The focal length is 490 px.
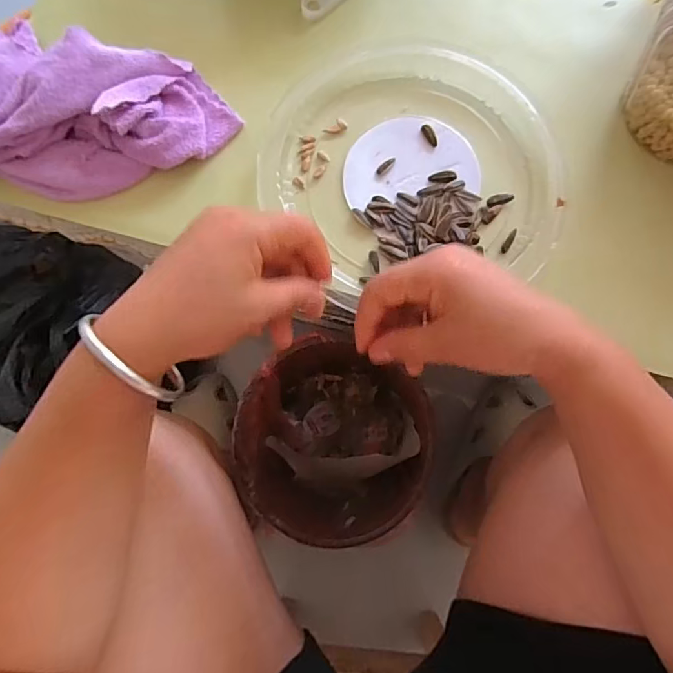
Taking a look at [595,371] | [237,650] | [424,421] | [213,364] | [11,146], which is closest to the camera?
[595,371]

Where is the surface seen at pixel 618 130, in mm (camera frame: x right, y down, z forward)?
(235, -174, 375)

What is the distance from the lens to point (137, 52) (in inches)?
14.11

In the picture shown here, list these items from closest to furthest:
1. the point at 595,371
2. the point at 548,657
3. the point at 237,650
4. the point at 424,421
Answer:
1. the point at 595,371
2. the point at 237,650
3. the point at 548,657
4. the point at 424,421

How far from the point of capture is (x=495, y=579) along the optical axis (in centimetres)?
41.0

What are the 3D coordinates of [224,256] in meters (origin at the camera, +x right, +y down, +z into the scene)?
(-0.057, -0.045, 0.255)

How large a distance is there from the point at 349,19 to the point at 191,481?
0.402 meters

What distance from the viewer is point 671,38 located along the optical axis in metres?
0.339

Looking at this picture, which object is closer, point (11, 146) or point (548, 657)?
point (11, 146)

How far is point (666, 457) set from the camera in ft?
0.863

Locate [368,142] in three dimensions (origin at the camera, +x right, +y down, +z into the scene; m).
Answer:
(0.027, -0.162, 0.382)

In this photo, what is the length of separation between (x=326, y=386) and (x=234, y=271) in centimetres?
45.5

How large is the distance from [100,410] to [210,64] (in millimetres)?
295

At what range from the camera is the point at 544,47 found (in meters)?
0.383

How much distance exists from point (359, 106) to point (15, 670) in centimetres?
41.2

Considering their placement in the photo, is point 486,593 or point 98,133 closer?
point 98,133

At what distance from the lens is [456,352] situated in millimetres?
281

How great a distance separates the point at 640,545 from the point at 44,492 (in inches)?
12.53

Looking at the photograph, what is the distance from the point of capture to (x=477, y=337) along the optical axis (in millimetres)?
270

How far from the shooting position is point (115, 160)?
1.235ft

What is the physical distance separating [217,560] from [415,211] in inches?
11.69

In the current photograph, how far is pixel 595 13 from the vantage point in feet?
1.276

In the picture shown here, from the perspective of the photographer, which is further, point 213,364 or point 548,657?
point 213,364
